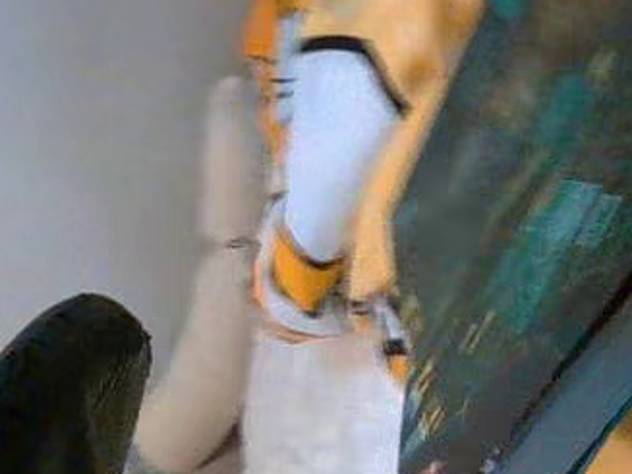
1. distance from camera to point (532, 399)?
10.1 cm
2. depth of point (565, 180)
12.8 cm
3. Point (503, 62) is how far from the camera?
19.5 cm
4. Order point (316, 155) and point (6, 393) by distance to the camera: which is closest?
point (6, 393)
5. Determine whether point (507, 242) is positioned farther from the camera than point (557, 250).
yep
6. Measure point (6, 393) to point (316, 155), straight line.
28.1 cm
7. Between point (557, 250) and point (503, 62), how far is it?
9.4 cm
